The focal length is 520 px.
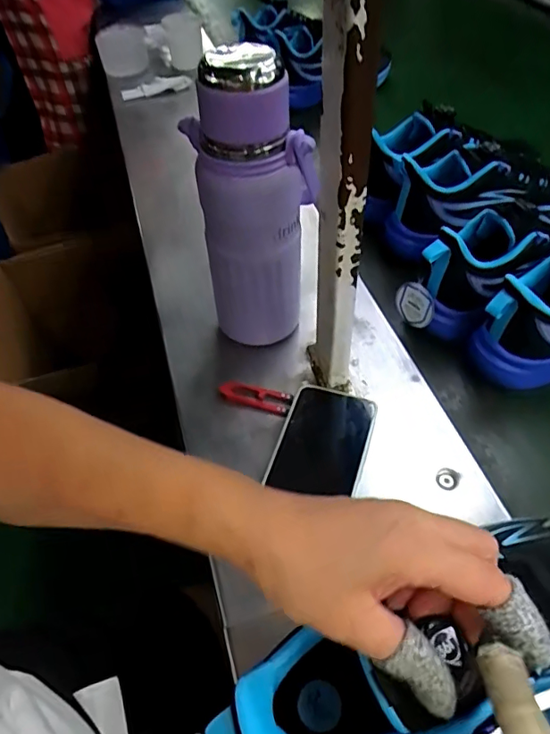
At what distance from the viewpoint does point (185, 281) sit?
705mm

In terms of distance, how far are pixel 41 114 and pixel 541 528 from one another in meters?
1.560

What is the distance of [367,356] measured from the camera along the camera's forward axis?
53.5cm

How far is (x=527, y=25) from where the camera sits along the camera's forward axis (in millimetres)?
1020

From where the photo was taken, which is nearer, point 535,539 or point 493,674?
point 493,674

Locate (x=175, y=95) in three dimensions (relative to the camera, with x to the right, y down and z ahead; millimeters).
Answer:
(-179, -486, 928)

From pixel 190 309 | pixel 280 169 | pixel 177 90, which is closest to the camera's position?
pixel 280 169

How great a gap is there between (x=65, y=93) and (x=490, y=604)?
1392mm

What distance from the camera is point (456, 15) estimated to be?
103.8cm

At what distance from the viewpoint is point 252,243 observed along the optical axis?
438 millimetres

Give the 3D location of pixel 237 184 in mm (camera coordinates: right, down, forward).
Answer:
(-29, -143, 406)

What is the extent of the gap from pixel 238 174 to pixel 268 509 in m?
0.271

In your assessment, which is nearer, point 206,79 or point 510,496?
point 206,79

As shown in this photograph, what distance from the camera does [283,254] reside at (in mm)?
457

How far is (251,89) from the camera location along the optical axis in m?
0.364

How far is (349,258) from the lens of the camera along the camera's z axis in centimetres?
37.7

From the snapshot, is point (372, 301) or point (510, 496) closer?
point (510, 496)

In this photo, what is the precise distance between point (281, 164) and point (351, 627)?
32.9 centimetres

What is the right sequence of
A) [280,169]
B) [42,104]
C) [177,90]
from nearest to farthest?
1. [280,169]
2. [177,90]
3. [42,104]

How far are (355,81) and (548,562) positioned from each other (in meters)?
0.317

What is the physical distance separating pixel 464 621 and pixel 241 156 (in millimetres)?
339

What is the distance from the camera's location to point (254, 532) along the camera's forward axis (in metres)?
0.229

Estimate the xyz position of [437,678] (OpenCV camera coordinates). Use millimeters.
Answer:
(71, 136, 226)
